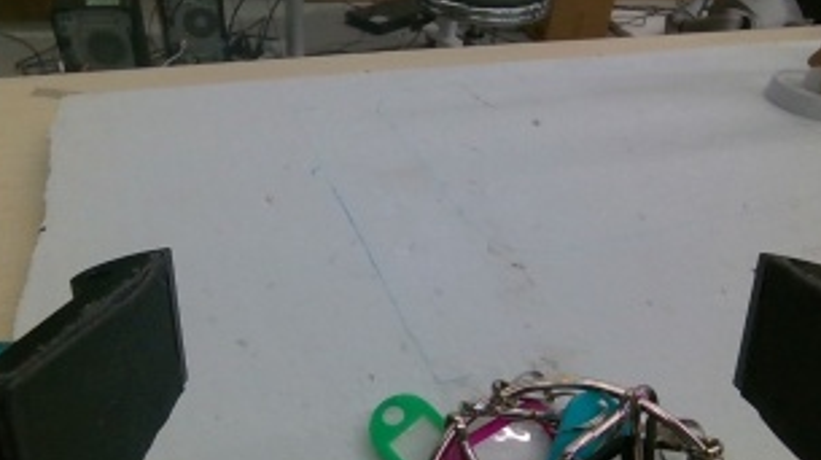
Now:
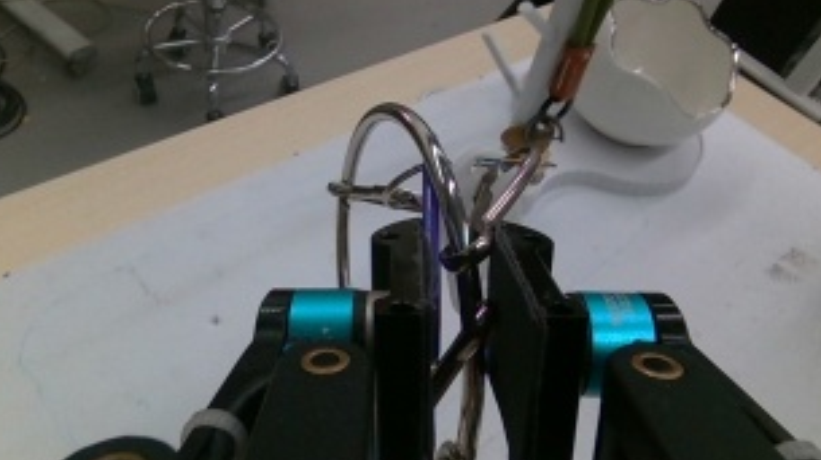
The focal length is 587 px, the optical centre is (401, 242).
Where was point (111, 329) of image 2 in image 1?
[449, 111]
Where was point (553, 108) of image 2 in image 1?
out of view
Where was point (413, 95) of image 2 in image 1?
[703, 52]
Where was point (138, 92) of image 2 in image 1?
hidden
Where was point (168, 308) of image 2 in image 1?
[495, 109]
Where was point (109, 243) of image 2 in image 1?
[445, 70]
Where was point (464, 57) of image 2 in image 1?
[752, 39]
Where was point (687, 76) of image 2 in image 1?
out of view
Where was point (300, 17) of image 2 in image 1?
hidden
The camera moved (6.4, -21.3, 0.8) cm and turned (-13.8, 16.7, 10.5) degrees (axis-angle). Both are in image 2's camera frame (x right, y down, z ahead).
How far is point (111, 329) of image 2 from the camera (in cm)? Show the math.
Same point in image 1: (449, 111)
Lens distortion: small
With the camera's turn undone = (449, 111) rotated by (13.8, -16.7, -10.5) degrees = (230, -46)
Shift in y = -46 − 329 = -375 px
Pixels from centre = -46 − 242 = -288 px
Depth = (focal length × move down − pixels from centre × move ahead) ÷ shift = (587 × (-21.3) − (-288) × 0.8) ÷ (-375) = (-12503.1 − (-230.4)) ÷ (-375) = -12272.7 ÷ (-375) = 32.7 cm
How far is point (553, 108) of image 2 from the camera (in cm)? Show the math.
Same point in image 1: out of view, so can't triangulate
Depth ≈ 36.8 cm
